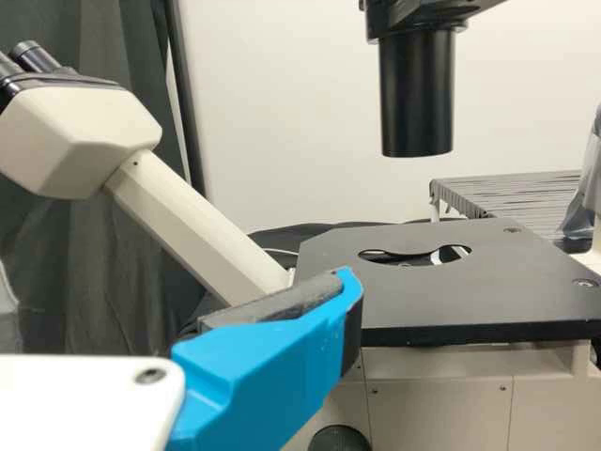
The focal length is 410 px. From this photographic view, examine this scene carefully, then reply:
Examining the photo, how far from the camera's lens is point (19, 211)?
0.707m

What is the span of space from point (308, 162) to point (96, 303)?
54.5 cm

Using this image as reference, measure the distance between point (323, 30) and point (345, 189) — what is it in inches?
13.81

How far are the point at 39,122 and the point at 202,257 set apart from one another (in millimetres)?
138

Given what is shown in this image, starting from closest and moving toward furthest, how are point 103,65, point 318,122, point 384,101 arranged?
point 384,101, point 103,65, point 318,122

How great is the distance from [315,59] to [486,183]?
1.545 feet

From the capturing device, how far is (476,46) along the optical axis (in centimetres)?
86.6

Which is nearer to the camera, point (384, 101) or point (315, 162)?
point (384, 101)

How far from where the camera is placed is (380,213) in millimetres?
978

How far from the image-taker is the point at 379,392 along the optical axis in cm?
26.6

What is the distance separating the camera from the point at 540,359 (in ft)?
0.874

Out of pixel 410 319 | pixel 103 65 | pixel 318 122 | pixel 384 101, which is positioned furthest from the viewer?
pixel 318 122

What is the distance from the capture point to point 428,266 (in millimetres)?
284

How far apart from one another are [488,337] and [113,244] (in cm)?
81.9

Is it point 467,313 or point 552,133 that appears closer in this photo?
point 467,313

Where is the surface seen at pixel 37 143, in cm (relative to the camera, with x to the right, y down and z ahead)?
(-17.6, -5.5, 27.6)

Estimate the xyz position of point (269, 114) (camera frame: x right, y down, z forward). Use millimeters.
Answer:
(-73, -261, 957)

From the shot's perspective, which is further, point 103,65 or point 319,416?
point 103,65

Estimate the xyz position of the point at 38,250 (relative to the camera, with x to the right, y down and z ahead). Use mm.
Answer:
(-459, 43, 728)

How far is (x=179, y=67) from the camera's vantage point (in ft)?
3.070

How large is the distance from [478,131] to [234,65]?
1.857 ft

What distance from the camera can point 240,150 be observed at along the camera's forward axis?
0.989m

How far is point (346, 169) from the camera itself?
37.88 inches
